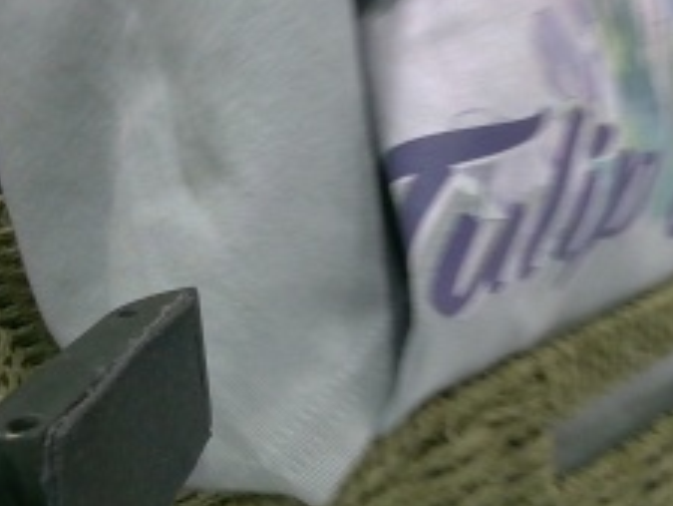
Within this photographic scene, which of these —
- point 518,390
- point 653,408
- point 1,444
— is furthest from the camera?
point 653,408

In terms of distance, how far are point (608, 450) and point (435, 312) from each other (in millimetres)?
84

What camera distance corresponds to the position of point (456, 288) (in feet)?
0.427

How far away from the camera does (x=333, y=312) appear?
0.429 feet

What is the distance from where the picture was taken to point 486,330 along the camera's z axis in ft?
0.451

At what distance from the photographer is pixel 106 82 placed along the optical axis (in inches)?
5.42

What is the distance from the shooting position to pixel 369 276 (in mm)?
132

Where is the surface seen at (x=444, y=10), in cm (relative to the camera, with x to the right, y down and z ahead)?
(2.1, -4.6, 12.4)

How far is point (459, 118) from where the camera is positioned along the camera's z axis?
0.125 m

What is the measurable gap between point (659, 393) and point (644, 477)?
2.7cm

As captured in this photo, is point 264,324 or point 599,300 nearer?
point 264,324

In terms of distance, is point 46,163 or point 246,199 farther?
point 46,163

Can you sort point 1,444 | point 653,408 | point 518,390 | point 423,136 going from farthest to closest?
point 653,408
point 518,390
point 423,136
point 1,444

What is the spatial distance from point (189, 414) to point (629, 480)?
0.142m

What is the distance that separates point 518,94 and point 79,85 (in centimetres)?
8.8

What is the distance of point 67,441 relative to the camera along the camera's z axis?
2.50 inches

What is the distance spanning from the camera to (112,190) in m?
0.143

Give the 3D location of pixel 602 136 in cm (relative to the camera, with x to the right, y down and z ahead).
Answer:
(5.9, -2.6, 13.9)

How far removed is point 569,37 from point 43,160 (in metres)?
0.113

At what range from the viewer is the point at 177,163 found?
0.133 meters

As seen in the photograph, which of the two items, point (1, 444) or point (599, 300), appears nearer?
point (1, 444)

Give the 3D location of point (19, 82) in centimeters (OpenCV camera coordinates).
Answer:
(-6.3, -3.4, 14.1)
